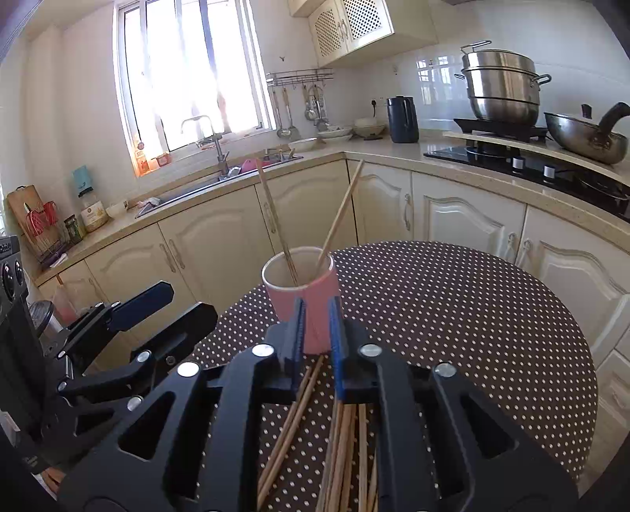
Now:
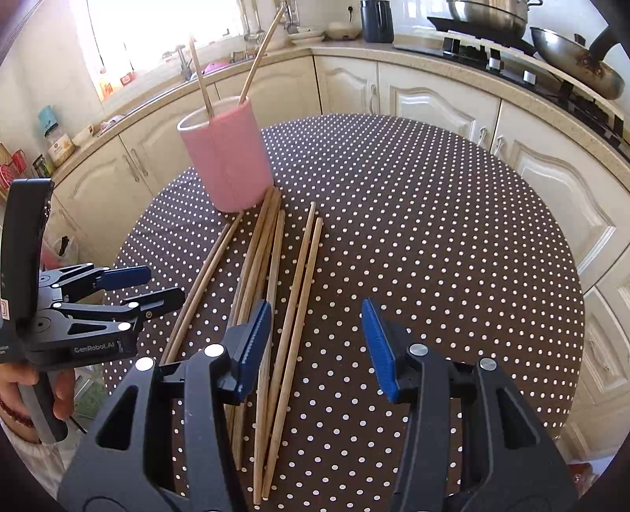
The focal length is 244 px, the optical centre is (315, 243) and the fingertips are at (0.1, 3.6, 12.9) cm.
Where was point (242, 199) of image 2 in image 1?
[322, 346]
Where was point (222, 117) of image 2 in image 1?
[313, 284]
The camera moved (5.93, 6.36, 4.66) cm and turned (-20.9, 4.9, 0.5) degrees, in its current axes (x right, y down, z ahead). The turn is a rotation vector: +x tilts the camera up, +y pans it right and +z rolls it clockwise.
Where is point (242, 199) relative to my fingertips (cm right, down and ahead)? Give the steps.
Match in image 1: (322, 346)
Lens distortion: small
Without the rotation = (322, 346) rotated by (20.9, -4.9, -0.5) degrees = (302, 251)
Parallax in x = 302 - 242 = 60 px
Pixels from centre = 302 - 315 = -13 px
Depth = (focal length * move right - pixels from centre * move ahead) / parallax = (244 * 5.93 - (-13) * 4.66) / 60 = (1446.92 - (-60.58)) / 60 = 1507.5 / 60 = 25.1 cm
Right of the camera ~ -7.9 cm
Down from the camera ~ -4.7 cm
From the fingertips = (right, down, depth) - fingertips = (-7.9, -4.7, 25.1) - (0.1, 3.6, 12.9) = (-8.0, -8.3, 12.2) cm
Between the fingers? no
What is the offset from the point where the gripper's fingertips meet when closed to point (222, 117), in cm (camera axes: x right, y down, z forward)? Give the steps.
Match in image 1: (313, 284)
Lens distortion: too large to triangulate
Depth by eye ~ 18.3 cm
Right of the camera ~ -8.2 cm
Down from the camera ~ -11.1 cm
From the fingertips = (right, down, depth) - fingertips = (-8.2, -11.1, 18.3) - (0.1, 3.6, 12.9) = (-8.3, -14.7, 5.4) cm
Between the fingers? no
